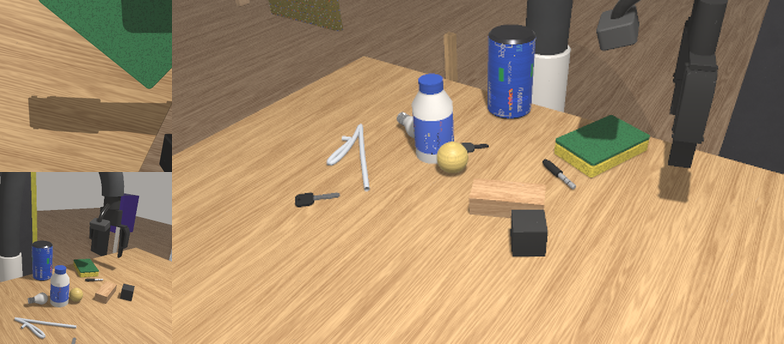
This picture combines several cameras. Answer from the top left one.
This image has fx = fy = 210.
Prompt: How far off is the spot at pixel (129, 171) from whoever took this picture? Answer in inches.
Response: It's about 8.8 in away.

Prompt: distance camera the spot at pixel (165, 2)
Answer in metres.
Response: Somewhere near 0.144 m.

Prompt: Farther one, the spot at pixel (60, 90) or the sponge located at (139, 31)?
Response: The spot at pixel (60, 90), it's more distant.

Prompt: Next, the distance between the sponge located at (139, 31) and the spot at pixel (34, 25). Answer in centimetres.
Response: I'd say 8.0 cm.

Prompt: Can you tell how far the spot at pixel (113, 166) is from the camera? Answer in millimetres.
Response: The camera is 219 mm from the spot at pixel (113, 166).

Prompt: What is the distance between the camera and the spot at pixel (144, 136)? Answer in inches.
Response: Its depth is about 8.2 in.

